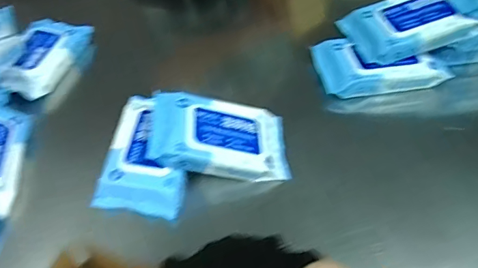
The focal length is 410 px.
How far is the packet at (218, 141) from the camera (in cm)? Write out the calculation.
Edges: (151, 126), (285, 151)
Actual size ≈ 18.4 cm
Size in pixels = √((285 − 151)² + (151 − 126)²) = 136 px
Depth = focal length × actual size / size in pixels = 410 × 18.4 / 136 = 55.5 cm
